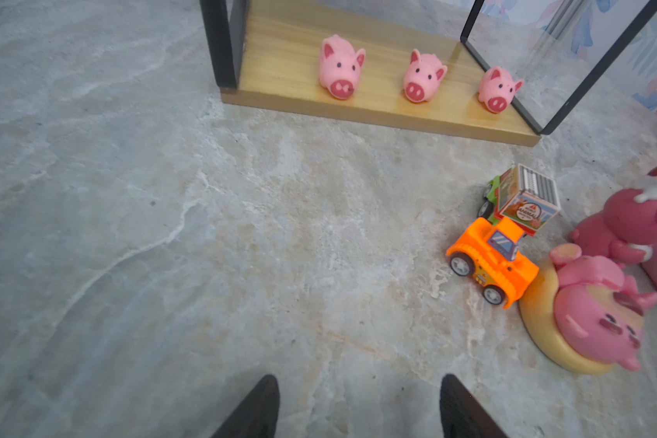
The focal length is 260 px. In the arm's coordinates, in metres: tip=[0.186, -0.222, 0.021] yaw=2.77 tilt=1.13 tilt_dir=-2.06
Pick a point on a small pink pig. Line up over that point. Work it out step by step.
Small pink pig: at (340, 62)
Going straight down, the gripper lands at: (348, 396)
Gap right in the image ≈ -0.017 m
Gap up in the image ≈ 0.191 m
Image right, in the arm's axes = (cos(yaw), sin(yaw)) = (cos(2.77), sin(2.77)) = (-0.932, 0.363)
Image up, in the arm's axes = (-sin(yaw), cos(yaw)) = (-0.363, -0.932)
Move = gap right * image right + gap up * image up = -0.017 * (-0.932, 0.363) + 0.191 * (-0.363, -0.932) = (-0.053, -0.184) m
Goal = tip + move = (0.186, -0.222) + (-0.053, -0.184) = (0.133, -0.406) m
Distance to move = sqrt((-0.053)^2 + (-0.184)^2) = 0.191 m
Already lined up (within 0.02 m)? 0.191 >= 0.02, so no
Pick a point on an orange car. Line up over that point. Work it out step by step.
Orange car: at (485, 256)
Going straight down, the gripper lands at: (348, 396)
Gap right in the image ≈ 0.070 m
Gap up in the image ≈ 0.060 m
Image right, in the arm's axes = (cos(yaw), sin(yaw)) = (cos(2.77), sin(2.77)) = (-0.932, 0.363)
Image up, in the arm's axes = (-sin(yaw), cos(yaw)) = (-0.363, -0.932)
Move = gap right * image right + gap up * image up = 0.070 * (-0.932, 0.363) + 0.060 * (-0.363, -0.932) = (-0.087, -0.031) m
Goal = tip + move = (0.186, -0.222) + (-0.087, -0.031) = (0.099, -0.253) m
Distance to move = sqrt((-0.087)^2 + (-0.031)^2) = 0.092 m
Already lined up (within 0.02 m)? 0.092 >= 0.02, so no
